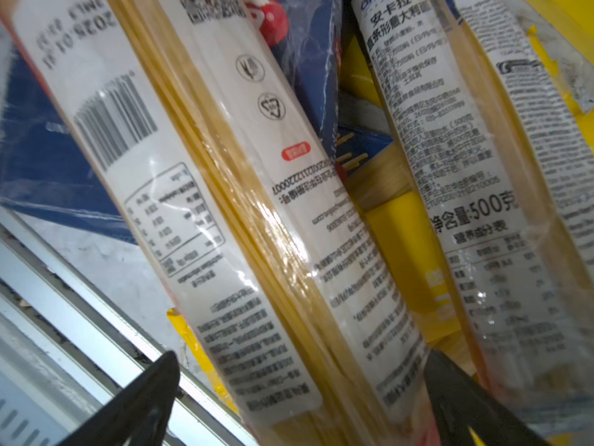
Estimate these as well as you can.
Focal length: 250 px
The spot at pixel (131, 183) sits 8.3 cm from the camera.
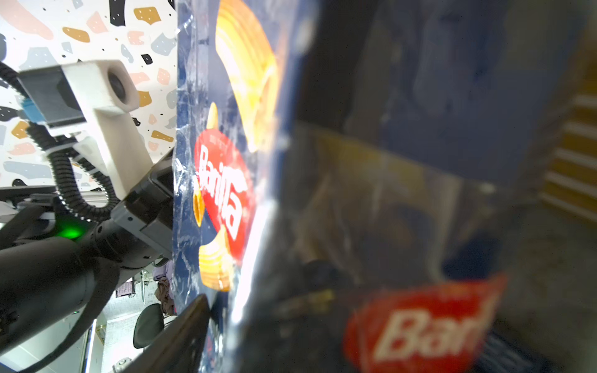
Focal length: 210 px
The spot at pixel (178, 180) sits 12.5 cm from the camera.
